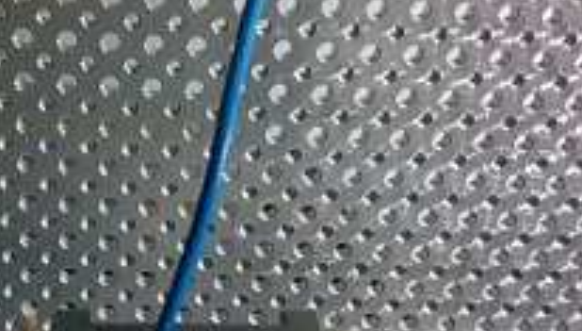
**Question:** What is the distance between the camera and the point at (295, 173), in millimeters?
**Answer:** Roughly 423 millimeters.

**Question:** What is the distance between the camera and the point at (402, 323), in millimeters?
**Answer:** Roughly 462 millimeters.

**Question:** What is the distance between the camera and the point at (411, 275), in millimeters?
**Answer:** Roughly 451 millimeters.

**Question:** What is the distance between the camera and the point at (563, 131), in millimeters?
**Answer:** Roughly 436 millimeters.

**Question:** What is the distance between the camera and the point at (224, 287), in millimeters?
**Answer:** Roughly 440 millimeters.

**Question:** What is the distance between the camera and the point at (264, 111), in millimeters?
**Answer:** Roughly 411 millimeters.

